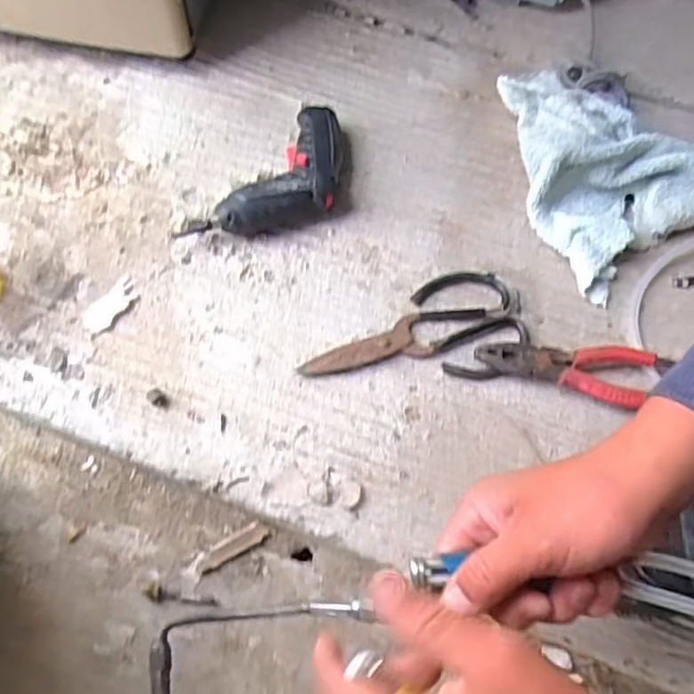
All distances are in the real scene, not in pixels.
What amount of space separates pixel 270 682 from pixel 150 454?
197mm

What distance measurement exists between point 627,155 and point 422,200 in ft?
0.66

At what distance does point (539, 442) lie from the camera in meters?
0.54

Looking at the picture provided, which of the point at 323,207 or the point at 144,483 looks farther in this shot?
the point at 323,207

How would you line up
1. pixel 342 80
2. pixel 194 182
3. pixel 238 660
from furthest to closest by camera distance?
pixel 342 80 → pixel 194 182 → pixel 238 660

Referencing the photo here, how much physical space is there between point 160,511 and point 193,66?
491 mm

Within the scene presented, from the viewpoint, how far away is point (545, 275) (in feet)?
2.02

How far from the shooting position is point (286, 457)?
52.1 cm

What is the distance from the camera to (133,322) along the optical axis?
22.40 inches

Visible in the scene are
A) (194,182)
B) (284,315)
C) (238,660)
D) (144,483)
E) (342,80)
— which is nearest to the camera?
(238,660)

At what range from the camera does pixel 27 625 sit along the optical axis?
47.6 cm

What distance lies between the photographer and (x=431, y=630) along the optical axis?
28.3 centimetres

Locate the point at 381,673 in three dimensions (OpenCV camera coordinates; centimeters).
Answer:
(1.6, 15.1, 29.3)

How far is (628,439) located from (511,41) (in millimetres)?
585

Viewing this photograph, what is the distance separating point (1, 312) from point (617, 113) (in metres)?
0.63

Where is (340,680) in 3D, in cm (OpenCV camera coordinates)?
(-0.3, 15.7, 29.8)

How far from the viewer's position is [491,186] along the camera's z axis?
0.66 m

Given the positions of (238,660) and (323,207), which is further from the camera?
(323,207)

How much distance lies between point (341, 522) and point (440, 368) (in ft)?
0.52

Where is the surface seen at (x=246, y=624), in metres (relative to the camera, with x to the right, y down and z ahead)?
(-0.076, 0.210, 0.479)

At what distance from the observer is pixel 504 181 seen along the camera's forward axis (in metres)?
0.67

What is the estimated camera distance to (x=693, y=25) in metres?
0.77

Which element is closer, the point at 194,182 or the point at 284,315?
the point at 284,315
